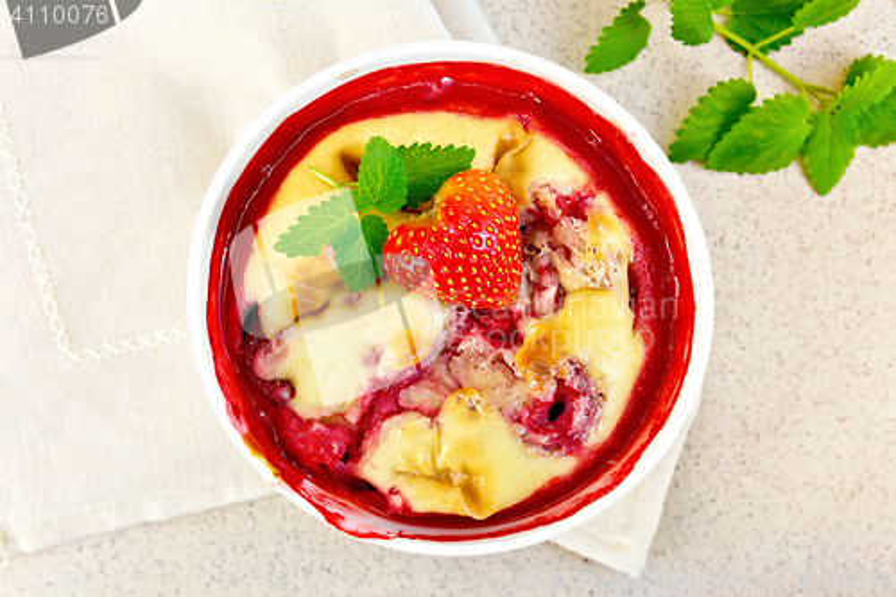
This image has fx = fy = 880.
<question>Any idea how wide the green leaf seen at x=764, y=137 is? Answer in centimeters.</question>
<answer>1.8 cm.</answer>
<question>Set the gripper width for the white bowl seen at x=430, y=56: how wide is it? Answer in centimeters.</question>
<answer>12.7 cm.</answer>
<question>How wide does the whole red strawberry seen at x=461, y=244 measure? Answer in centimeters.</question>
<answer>3.1 cm.</answer>
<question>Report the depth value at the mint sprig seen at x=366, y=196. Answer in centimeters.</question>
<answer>19.7 cm.</answer>
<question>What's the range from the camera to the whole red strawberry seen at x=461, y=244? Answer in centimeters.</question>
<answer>19.0 cm.</answer>
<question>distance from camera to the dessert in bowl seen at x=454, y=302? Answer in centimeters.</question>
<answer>20.6 cm.</answer>
